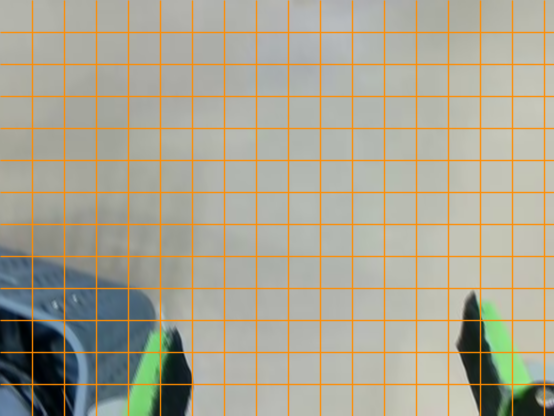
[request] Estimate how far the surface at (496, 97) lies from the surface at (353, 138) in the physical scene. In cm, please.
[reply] approximately 10.2 centimeters
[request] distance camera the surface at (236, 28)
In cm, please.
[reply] approximately 31.7 centimeters
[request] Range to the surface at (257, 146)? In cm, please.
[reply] approximately 31.7 centimeters
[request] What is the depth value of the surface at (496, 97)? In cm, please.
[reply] approximately 30.5 centimeters
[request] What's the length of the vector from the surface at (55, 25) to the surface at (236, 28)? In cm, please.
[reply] approximately 13.7 centimeters
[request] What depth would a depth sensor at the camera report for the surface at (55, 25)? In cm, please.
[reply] approximately 32.7 centimeters
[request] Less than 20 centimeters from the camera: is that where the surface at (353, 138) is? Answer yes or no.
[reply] no
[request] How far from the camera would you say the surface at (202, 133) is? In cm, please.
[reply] approximately 31.9 centimeters
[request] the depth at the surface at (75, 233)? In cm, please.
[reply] approximately 32.7 centimeters
